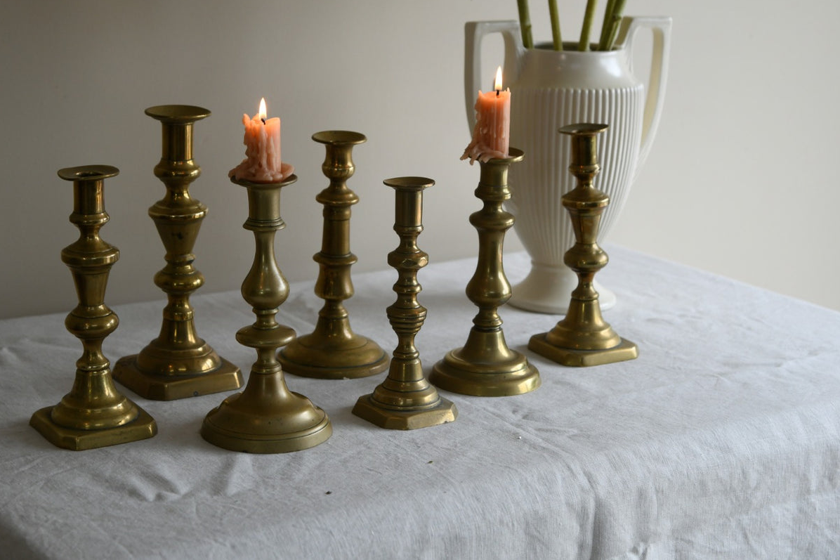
Of the white ceramic vase and the lit candle at (491, 124), the more distant from the viewpoint is the white ceramic vase.
Measured from the camera, the spot at pixel (189, 46) is 1.43 m away.
distance from the lit candle at (491, 124) to the white ceramic vase at (548, 150) is roughly 0.24 m
The spot at pixel (56, 223) has a depth from the camera of 1.40 m.
The distance between the camera and the spot at pixel (524, 214) comes out to 1.39 m.
The depth of the spot at pixel (491, 157) is 1.13 m.
